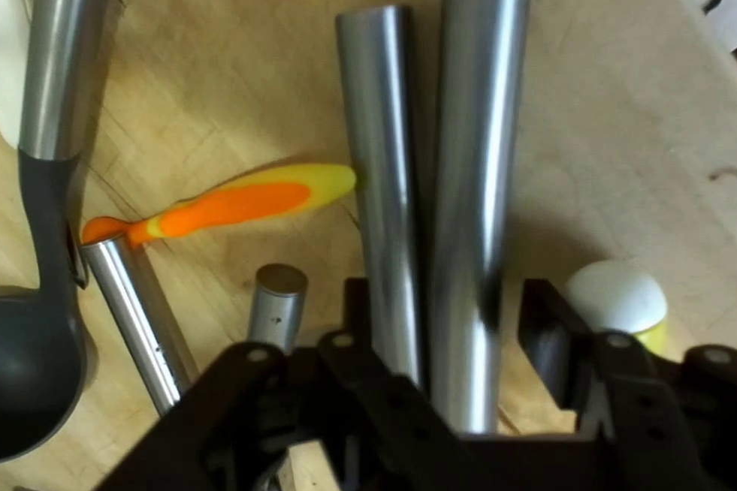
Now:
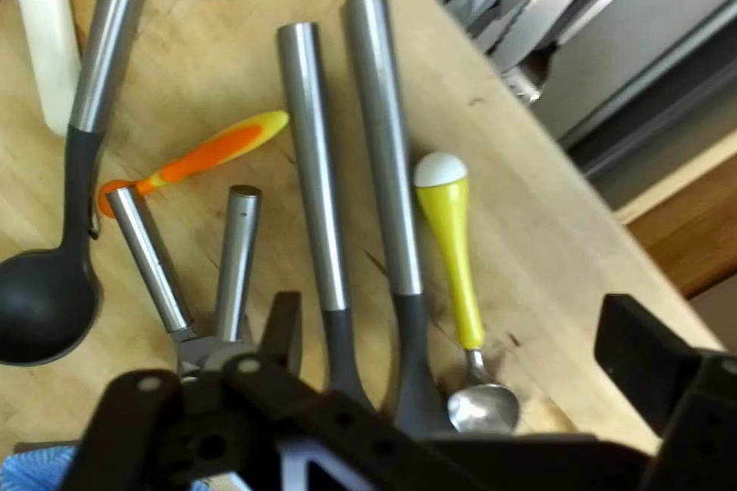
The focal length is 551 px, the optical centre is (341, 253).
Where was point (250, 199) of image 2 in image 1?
[288, 298]
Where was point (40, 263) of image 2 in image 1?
[14, 312]
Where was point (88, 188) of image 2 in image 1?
[66, 226]
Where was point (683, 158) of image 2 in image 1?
out of view
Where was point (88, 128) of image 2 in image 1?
[47, 155]
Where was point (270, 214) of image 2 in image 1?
[319, 296]
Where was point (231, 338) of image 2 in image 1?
hidden
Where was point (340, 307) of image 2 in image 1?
hidden
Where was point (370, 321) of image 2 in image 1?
hidden
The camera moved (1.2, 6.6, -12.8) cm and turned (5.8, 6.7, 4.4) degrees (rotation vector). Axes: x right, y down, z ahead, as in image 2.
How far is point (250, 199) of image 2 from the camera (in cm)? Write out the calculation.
In image 1: (288, 298)
Lens distortion: small
Corrected for the turn = (288, 298) rotated by (-5.8, -6.7, -4.4) degrees = (227, 363)
Shift in y = 363 - 199 = 164 px
Pixels from centre = 363 - 253 = 110 px
Depth = (focal length * move down - pixels from centre * move ahead) / shift = (551 * 6.6 - 110 * (-12.8)) / 164 = (3636.6 - (-1408)) / 164 = 5044.6 / 164 = 30.8 cm
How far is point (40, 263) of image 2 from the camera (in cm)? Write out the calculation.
In image 1: (14, 312)
Lens distortion: small
Corrected for the turn = (14, 312) rotated by (-5.8, -6.7, -4.4) degrees = (-79, 407)
Shift in y = 407 - 263 = 144 px
Pixels from centre = 407 - 253 = 154 px
Depth = (focal length * move down - pixels from centre * move ahead) / shift = (551 * 6.6 - 154 * (-12.8)) / 144 = (3636.6 - (-1971.2)) / 144 = 5607.8 / 144 = 38.9 cm
